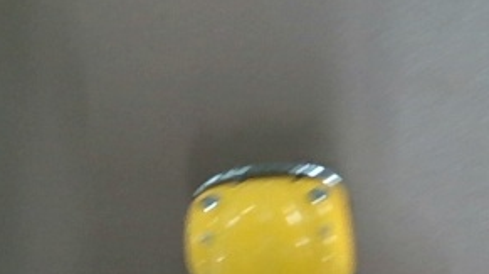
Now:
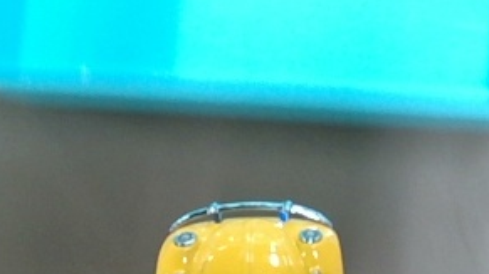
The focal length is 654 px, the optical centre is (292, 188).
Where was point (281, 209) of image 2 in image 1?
moved
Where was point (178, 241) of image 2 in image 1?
moved
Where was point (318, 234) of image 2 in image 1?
moved
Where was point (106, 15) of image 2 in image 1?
out of view
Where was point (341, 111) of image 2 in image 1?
out of view
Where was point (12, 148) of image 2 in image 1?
out of view
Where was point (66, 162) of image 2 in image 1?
out of view
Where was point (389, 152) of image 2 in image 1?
out of view
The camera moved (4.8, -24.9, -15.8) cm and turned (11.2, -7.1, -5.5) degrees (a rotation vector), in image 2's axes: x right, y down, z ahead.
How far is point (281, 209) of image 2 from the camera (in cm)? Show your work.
In image 1: it moved, so can't triangulate
Estimated depth ≈ 17.4 cm
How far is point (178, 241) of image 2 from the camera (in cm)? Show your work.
In image 1: it moved, so can't triangulate
Estimated depth ≈ 16.6 cm
